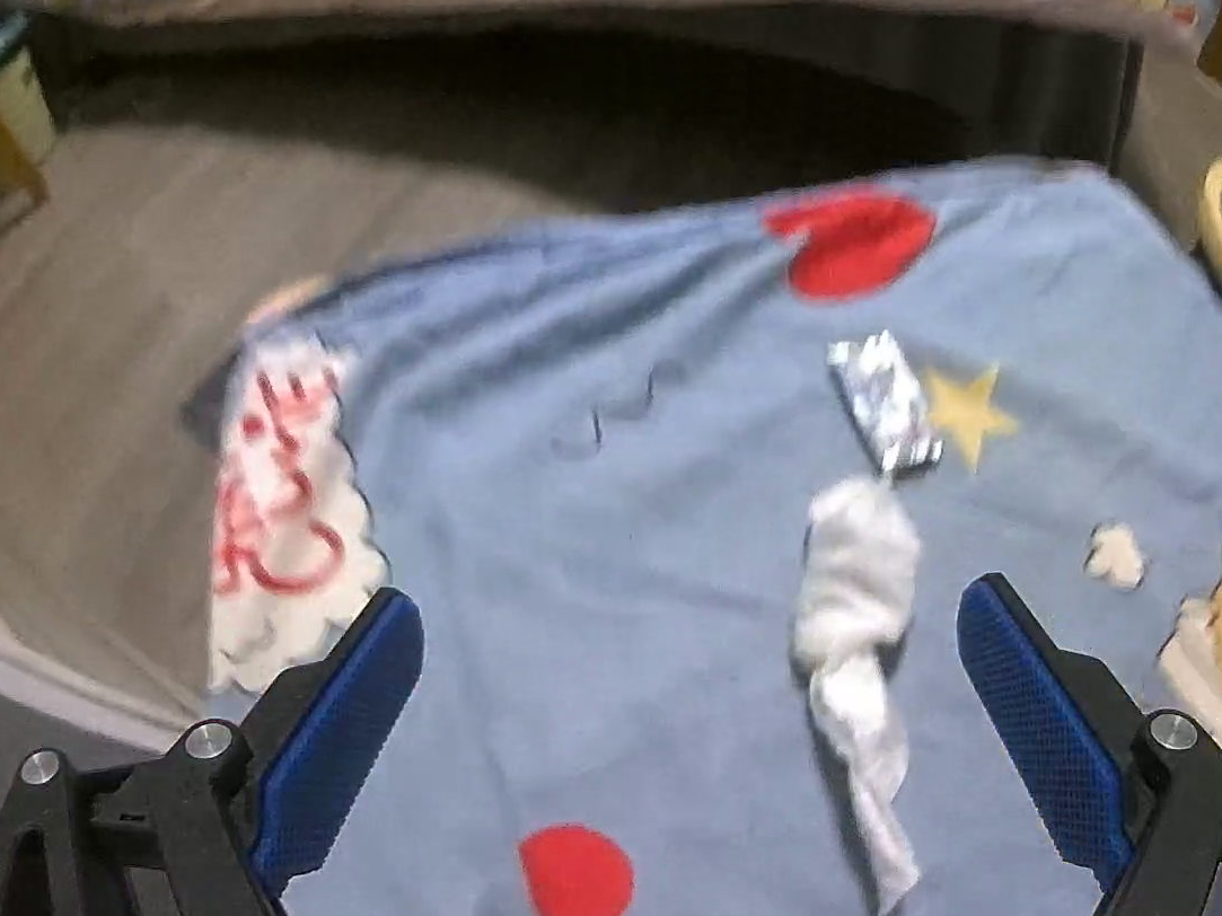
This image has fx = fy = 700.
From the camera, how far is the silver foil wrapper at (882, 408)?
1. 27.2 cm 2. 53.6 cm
1

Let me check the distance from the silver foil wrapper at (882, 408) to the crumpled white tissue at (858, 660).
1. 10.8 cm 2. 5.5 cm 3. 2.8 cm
1

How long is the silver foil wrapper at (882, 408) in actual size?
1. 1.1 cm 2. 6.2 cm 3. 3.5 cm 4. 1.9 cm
2

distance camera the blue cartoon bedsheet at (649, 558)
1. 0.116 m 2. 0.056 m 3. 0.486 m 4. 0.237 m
4

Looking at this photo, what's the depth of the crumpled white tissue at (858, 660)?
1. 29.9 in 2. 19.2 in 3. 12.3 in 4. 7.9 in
4

